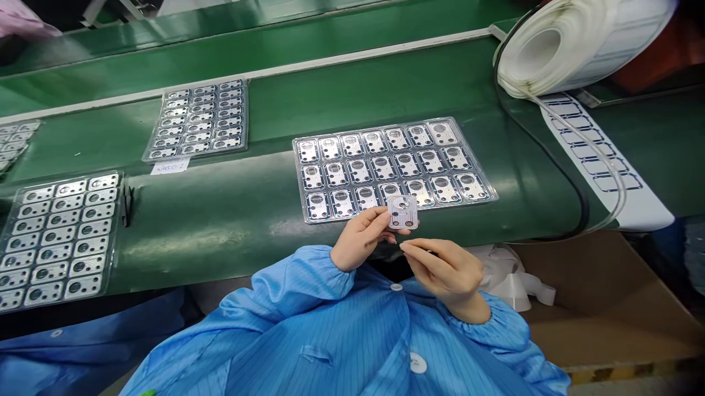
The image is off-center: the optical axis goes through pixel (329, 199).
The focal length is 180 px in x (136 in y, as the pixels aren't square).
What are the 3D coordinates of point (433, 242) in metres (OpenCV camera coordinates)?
(0.126, 0.070, 0.213)

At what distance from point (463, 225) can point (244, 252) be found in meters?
0.381

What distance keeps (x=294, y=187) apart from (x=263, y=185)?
0.203 ft

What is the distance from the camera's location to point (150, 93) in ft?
1.527

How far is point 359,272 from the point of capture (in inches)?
13.37

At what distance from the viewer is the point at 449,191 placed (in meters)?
0.299

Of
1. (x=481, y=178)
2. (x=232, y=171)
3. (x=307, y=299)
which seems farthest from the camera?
(x=232, y=171)

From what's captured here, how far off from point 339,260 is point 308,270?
4.5 cm

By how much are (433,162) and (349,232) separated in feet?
0.763

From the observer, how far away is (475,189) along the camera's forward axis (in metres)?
0.296

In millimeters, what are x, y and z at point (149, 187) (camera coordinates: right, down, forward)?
(-377, -32, 366)

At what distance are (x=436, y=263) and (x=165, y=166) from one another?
542mm

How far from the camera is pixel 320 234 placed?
0.303 metres

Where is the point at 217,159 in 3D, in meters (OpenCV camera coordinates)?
(-0.240, -0.113, 0.375)

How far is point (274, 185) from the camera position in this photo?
338 mm

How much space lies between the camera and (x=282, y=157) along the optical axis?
364 mm

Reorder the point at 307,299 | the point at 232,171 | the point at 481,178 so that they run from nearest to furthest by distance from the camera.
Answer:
1. the point at 307,299
2. the point at 481,178
3. the point at 232,171

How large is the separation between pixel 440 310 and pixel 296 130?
0.500 metres

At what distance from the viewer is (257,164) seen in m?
0.361

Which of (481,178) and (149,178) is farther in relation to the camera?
(149,178)

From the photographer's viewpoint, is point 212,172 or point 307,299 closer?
point 307,299

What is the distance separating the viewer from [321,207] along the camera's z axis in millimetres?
308
